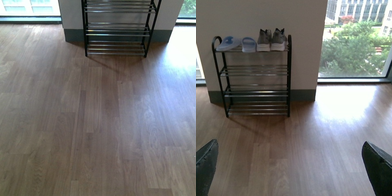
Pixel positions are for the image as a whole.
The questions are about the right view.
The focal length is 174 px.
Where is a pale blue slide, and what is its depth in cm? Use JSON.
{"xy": [227, 43], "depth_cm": 115.0}
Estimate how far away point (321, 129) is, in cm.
121.2
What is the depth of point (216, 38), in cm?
112.1
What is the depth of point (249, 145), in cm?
108.8
